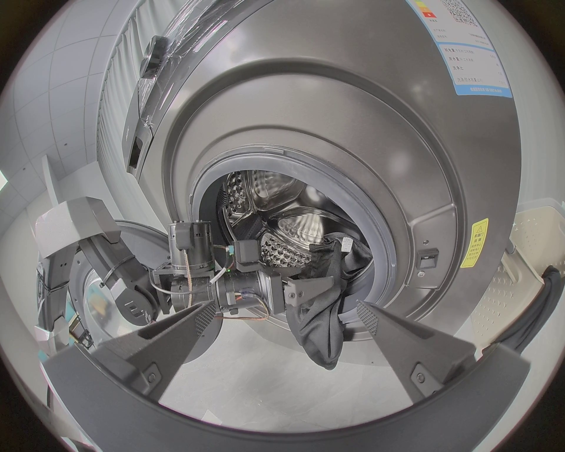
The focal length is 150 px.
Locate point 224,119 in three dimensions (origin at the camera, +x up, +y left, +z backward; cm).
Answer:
(10.5, 5.7, -12.7)

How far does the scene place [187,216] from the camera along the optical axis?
262mm

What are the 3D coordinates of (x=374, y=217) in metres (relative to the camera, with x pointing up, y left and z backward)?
(0.007, -0.077, -0.117)

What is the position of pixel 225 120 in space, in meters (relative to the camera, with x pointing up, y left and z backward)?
(0.104, 0.056, -0.127)

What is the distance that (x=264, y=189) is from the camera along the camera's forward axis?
519 millimetres

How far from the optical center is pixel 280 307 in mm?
172

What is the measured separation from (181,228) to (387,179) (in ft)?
0.653

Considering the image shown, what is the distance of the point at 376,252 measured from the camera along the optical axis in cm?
13.4

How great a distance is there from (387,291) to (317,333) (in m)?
0.152

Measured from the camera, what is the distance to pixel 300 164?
12.0cm

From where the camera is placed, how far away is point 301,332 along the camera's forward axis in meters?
0.247

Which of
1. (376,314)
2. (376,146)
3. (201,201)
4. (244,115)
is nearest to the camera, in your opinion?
(376,314)

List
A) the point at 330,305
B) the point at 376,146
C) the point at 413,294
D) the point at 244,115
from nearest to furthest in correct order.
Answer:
the point at 376,146
the point at 244,115
the point at 413,294
the point at 330,305

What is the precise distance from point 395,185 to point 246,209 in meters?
0.502

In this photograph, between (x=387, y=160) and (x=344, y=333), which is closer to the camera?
(x=387, y=160)

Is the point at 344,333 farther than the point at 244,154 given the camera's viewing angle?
Yes

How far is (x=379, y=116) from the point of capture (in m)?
0.078

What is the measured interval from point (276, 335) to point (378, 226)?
47.7 centimetres

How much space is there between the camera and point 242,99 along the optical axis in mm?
108

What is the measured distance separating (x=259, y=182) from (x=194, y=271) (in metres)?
0.408

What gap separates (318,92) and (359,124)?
37 mm

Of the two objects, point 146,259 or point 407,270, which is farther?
point 146,259

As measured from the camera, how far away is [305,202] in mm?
467
